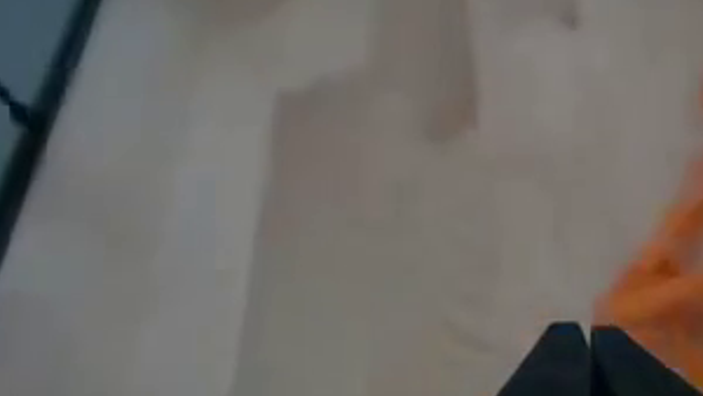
What is the distance between the camera and point (664, 333) in centimetres?
=> around 18.1 cm
Estimate depth: point (209, 247). Answer in centimetres.
=> around 28.5 cm
whats closer to the camera point (237, 287) or point (519, 315)
=> point (519, 315)
Find the depth of point (594, 94). Answer in centimetres.
=> around 24.8 cm
